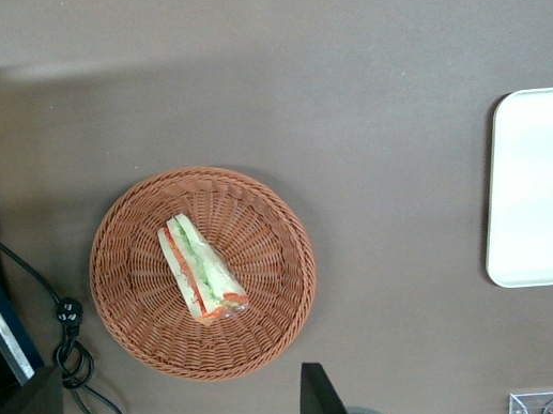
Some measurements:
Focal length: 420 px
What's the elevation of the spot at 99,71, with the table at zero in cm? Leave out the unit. 0.0
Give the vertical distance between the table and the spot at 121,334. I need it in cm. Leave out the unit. 5.3
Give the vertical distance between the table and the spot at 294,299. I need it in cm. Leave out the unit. 4.2
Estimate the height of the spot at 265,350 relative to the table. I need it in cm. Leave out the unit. 5.1
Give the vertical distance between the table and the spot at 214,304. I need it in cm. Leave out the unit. 12.7
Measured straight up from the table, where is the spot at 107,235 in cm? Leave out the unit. 5.1
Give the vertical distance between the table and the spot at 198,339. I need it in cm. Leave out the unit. 1.7
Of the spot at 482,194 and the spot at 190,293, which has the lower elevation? spot at 482,194
